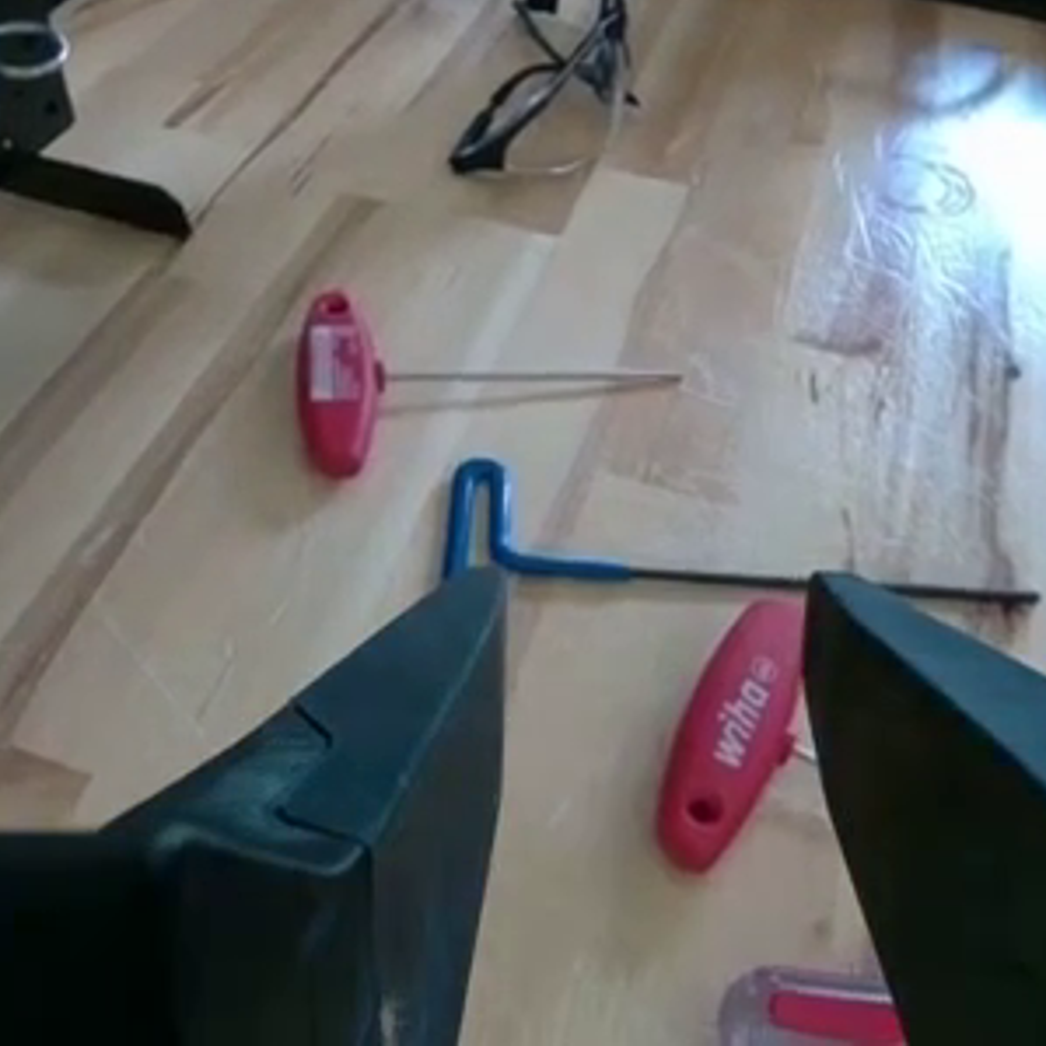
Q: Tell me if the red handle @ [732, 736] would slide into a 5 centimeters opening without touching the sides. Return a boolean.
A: True
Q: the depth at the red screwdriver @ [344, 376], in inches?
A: Roughly 13.8 inches.
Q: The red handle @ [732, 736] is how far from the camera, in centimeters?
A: About 27.2 centimeters.
